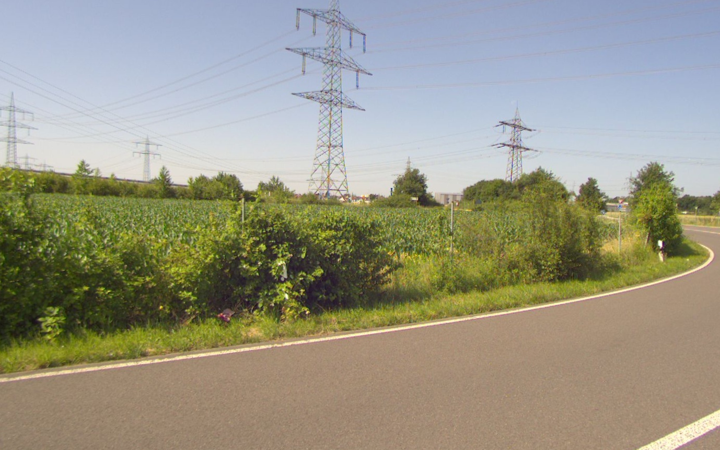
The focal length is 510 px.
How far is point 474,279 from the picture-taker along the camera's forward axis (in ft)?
39.2

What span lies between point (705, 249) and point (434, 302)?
76.6 ft

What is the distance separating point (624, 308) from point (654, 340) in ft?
9.55

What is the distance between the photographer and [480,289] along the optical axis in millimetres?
11647

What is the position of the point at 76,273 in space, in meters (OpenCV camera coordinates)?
(-3.89, 0.64, 6.79)

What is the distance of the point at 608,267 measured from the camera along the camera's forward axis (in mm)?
16113

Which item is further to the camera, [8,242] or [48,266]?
[48,266]

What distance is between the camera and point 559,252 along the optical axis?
14.2 m

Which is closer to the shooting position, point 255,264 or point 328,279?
point 255,264

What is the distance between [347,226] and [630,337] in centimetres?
464

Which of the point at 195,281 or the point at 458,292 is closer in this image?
the point at 195,281

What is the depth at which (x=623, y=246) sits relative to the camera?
2022cm

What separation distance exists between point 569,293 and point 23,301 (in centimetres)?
1038

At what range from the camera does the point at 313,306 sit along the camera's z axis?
8.77 metres

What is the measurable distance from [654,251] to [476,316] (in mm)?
15032

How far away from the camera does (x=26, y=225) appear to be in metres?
6.43

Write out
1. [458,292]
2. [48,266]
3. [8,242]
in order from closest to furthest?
[8,242]
[48,266]
[458,292]

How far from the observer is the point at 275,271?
8009 mm

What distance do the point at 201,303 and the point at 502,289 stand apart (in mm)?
6657

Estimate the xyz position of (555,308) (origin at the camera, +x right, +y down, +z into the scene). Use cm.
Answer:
(352, 144, 965)

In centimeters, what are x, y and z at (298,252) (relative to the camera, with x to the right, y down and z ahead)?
(-104, 44, 852)

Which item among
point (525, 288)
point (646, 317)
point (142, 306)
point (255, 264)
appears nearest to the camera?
point (142, 306)

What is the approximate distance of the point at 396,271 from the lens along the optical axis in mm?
11229
